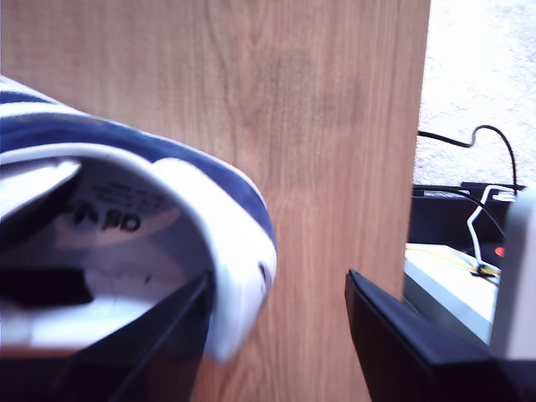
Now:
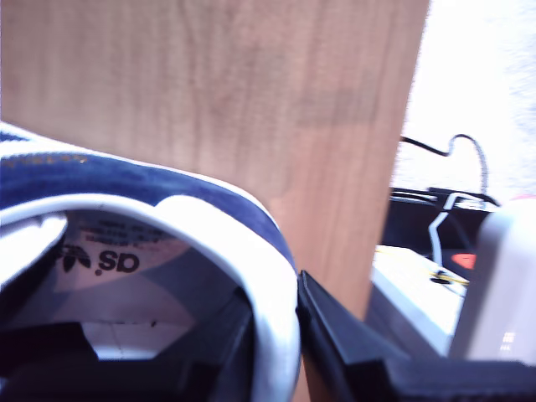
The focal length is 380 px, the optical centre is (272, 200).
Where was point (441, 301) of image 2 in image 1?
[484, 294]
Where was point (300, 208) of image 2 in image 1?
[329, 203]
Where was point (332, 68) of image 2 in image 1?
[348, 75]
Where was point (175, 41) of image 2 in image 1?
[210, 68]
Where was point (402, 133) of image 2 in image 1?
[420, 128]
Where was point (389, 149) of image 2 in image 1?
[408, 143]
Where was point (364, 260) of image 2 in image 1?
[396, 249]
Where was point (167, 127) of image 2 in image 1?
[208, 142]
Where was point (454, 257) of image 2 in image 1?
[496, 251]
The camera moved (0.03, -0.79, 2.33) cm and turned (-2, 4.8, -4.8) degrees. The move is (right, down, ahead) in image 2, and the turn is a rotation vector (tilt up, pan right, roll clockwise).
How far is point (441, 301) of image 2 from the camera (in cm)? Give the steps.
Same point in image 1: (484, 294)
Lens distortion: small
Without the rotation = (484, 294) rotated by (2, -4.8, 4.8) degrees = (435, 292)
Parallax in y = 292 - 301 = -9 px, too small to triangulate
Depth by eye ~ 54.9 cm
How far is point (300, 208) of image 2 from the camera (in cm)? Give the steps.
Same point in image 1: (329, 203)
Lens distortion: small
Without the rotation = (329, 203) rotated by (2, -4.8, 4.8) degrees = (297, 193)
Parallax in y = 193 - 208 = -15 px
Pixels from centre = 193 - 200 = -7 px
Depth = (focal length * move down - pixels from centre * move ahead) / parallax = (380 * (-0.79) - (-7) * 2.33) / (-15) = (-300.2 - (-16.31)) / (-15) = -283.89 / (-15) = 18.9 cm
